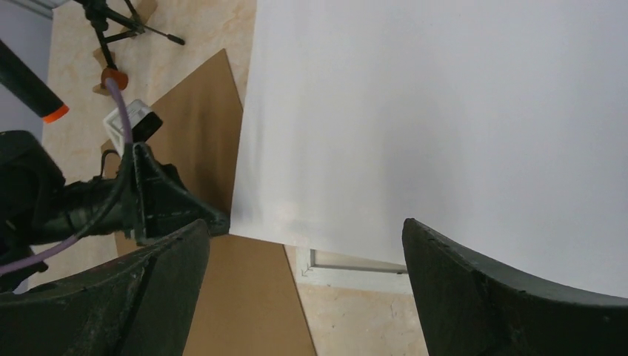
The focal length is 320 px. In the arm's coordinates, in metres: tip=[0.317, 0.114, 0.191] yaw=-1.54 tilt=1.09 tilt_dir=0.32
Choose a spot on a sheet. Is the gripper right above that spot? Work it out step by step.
Sheet: at (437, 109)
Where the gripper would land: (398, 226)
Gap right in the image ≈ 0.041 m
Gap up in the image ≈ 0.109 m
Image right, in the arm's axes = (cos(yaw), sin(yaw)) = (cos(-1.54), sin(-1.54)) = (0.031, -1.000)
Image up, in the arm's axes = (-sin(yaw), cos(yaw)) = (1.000, 0.031)
Move = gap right × image right + gap up × image up = 0.041 × (0.031, -1.000) + 0.109 × (1.000, 0.031) = (0.110, -0.038) m
Goal = tip + move = (0.317, 0.114) + (0.110, -0.038) = (0.427, 0.076) m
Distance to move = √(0.110² + (-0.038)²) = 0.116 m
Lined up (within 0.02 m)? 0.116 ≥ 0.02, so no
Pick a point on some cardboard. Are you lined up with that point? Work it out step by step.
Cardboard: at (249, 322)
Where the gripper would land: (398, 226)
Gap right in the image ≈ -0.179 m
Gap up in the image ≈ -0.113 m
Image right, in the arm's axes = (cos(yaw), sin(yaw)) = (cos(-1.54), sin(-1.54)) = (0.031, -1.000)
Image up, in the arm's axes = (-sin(yaw), cos(yaw)) = (1.000, 0.031)
Move = gap right × image right + gap up × image up = -0.179 × (0.031, -1.000) + (-0.113) × (1.000, 0.031) = (-0.119, 0.175) m
Goal = tip + move = (0.317, 0.114) + (-0.119, 0.175) = (0.198, 0.289) m
Distance to move = √((-0.119)² + 0.175²) = 0.212 m
Lined up (within 0.02 m)? 0.212 ≥ 0.02, so no
